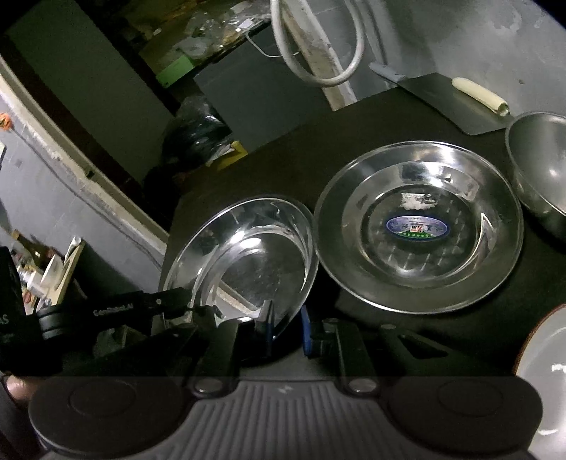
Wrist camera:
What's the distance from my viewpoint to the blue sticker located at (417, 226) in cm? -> 16.9 cm
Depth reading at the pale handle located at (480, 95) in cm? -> 18.9 cm
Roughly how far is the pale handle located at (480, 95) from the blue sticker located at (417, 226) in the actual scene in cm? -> 18.8 cm
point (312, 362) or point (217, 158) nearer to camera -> point (312, 362)
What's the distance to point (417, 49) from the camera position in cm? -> 27.6 cm
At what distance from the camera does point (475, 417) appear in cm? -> 3.5 cm
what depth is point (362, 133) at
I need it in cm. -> 26.2 cm
